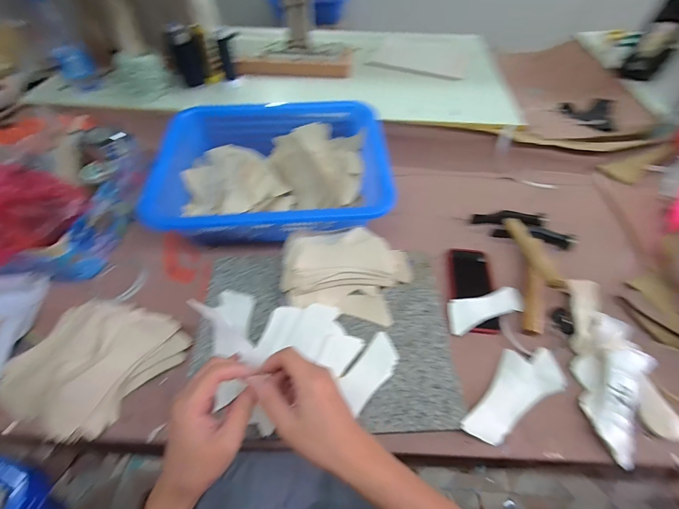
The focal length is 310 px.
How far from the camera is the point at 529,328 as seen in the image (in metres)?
0.511

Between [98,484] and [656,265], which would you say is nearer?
[656,265]

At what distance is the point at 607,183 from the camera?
701 mm

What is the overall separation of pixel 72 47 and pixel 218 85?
12.51 inches

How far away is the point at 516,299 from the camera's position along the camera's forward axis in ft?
1.782

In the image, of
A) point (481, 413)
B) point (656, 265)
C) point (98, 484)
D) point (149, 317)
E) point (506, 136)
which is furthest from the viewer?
point (98, 484)

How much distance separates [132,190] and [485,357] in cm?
72.1

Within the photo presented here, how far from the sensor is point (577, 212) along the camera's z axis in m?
0.677

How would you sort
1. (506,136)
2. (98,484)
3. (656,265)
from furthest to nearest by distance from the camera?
(98,484) → (506,136) → (656,265)

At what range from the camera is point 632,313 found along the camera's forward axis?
1.774ft

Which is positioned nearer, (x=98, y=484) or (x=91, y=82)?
(x=91, y=82)

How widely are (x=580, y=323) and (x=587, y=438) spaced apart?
0.171 metres

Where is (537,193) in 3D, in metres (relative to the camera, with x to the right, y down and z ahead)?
(0.459, -0.141, 0.725)

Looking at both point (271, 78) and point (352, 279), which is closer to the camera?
point (352, 279)

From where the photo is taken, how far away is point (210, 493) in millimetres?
495

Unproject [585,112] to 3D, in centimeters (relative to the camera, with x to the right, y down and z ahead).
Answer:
(63.9, -36.9, 81.4)

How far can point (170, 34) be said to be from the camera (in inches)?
27.29

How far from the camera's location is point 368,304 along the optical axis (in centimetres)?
52.0

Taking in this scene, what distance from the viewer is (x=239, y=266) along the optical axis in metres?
0.570

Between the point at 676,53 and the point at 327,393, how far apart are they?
1.111 meters

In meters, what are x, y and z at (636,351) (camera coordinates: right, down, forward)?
(0.448, 0.147, 0.471)

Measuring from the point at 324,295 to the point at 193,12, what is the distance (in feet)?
2.719

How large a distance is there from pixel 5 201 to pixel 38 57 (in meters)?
0.655
